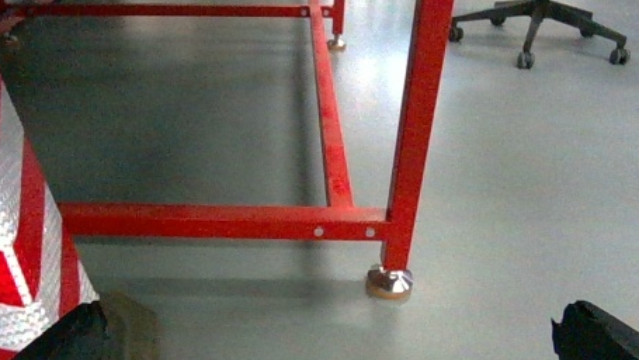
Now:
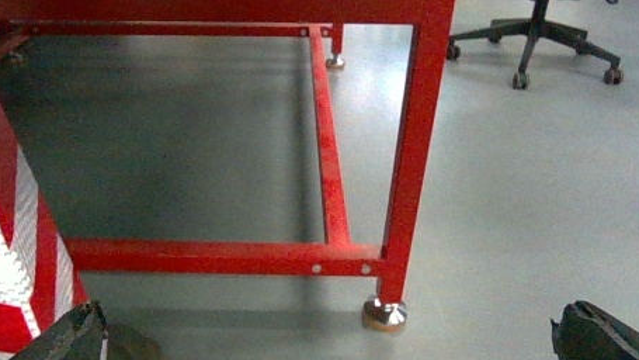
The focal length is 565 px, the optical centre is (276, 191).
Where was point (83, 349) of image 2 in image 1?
on the gripper
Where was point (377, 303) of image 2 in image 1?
[381, 270]
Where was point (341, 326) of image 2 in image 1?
[345, 295]
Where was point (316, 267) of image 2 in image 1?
[318, 230]
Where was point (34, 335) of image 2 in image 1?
[18, 282]
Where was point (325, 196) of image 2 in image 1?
[326, 162]
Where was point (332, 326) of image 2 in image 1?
[334, 295]
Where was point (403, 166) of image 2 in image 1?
[410, 121]
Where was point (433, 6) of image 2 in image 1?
out of view
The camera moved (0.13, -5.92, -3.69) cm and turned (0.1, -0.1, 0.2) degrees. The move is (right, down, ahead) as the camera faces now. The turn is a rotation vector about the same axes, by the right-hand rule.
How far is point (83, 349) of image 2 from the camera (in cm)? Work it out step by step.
Match in image 1: it moves with the camera, so can't triangulate
Estimated depth ≈ 8.9 cm
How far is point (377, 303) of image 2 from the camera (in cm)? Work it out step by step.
Match in image 1: (381, 270)
Lens distortion: small
Without the rotation = (381, 270) rotated by (-0.1, 0.1, -0.2) degrees = (382, 271)
Shift in y = 271 - 303 = -32 px
Pixels from centre = 271 - 191 = 80 px
Depth = (focal length · move down - pixels from centre · move ahead) / shift = (565 · (-5.92) - 80 · (-3.69)) / (-32) = (-3344.8 - (-295.2)) / (-32) = -3049.6 / (-32) = 95.3 cm
